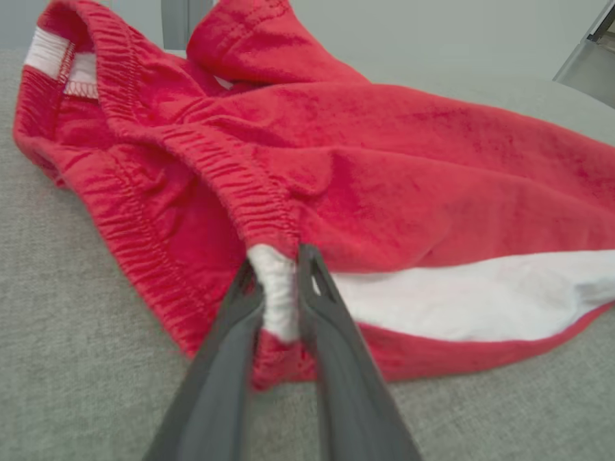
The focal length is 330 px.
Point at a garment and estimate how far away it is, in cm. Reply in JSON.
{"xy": [487, 223], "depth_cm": 13.4}
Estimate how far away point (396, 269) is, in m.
0.121
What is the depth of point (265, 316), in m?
0.079
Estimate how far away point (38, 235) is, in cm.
11.5
